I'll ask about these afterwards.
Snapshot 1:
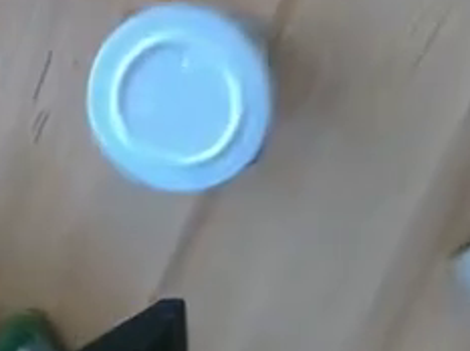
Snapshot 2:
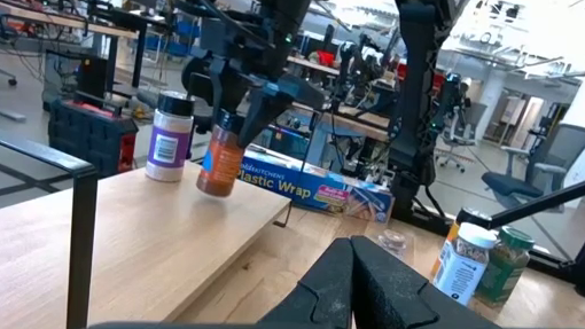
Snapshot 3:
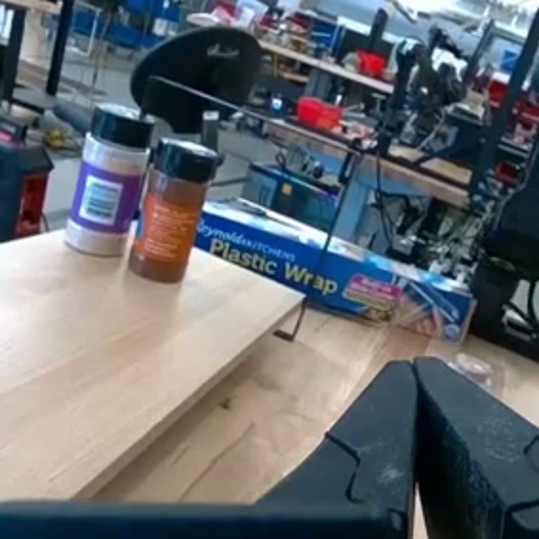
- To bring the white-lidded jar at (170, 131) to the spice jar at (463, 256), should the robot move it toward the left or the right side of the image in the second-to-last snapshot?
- right
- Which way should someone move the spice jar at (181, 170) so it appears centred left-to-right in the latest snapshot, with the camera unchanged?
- right
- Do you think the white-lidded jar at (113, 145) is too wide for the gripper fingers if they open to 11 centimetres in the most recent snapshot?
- no
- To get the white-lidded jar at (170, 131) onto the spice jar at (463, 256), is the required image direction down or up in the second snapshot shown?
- down
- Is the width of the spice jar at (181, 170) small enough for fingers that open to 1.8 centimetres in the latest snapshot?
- no
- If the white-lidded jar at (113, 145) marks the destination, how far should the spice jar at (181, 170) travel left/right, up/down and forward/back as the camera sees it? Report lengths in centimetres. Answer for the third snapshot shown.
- left: 5.2 centimetres; up: 1.9 centimetres; forward: 0.2 centimetres
